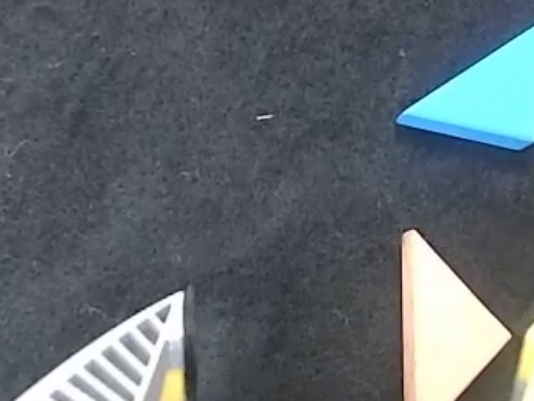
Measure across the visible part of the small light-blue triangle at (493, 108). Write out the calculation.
True size ≈ 2.4 cm
Edge pixels: (467, 68), (520, 149)
Apparent size = √((520 − 467)² + (149 − 68)²) = 97 px
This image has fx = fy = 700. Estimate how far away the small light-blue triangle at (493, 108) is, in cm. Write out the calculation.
Distance = focal length × true size / apparent size = 700 × 2.4 / 97 = 17.3 cm
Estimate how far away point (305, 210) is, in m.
0.17
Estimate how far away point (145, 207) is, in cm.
16.8
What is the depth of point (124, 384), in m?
0.11
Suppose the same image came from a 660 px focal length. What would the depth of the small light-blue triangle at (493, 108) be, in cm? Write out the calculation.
Distance = focal length × true size / apparent size = 660 × 2.4 / 97 = 16.3 cm
